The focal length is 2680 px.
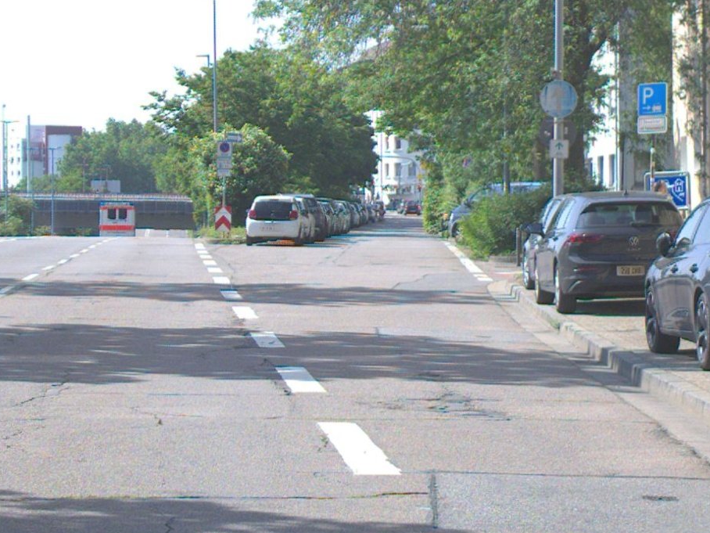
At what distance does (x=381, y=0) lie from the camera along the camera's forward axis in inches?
2404

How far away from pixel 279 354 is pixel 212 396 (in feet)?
17.0

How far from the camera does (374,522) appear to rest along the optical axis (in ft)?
40.5

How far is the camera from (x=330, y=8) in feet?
206

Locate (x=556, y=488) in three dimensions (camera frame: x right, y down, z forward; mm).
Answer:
(1040, 1143, 13942)

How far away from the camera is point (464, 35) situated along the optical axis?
7403 centimetres

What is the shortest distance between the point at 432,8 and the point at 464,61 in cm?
1177

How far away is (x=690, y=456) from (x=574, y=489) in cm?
217

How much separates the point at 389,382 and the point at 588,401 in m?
1.97

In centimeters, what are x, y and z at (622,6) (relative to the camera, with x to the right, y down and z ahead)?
(578, -559, 5816)

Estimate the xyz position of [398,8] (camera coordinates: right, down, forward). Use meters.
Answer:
(0.98, -5.82, 60.75)

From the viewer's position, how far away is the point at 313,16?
6541 centimetres

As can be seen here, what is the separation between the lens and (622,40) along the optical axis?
2294 inches

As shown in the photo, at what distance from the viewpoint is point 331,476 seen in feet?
46.9

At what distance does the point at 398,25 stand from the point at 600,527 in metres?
49.4

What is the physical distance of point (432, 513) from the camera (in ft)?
42.0

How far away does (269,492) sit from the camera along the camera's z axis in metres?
13.6

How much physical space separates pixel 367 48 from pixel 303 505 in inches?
1885
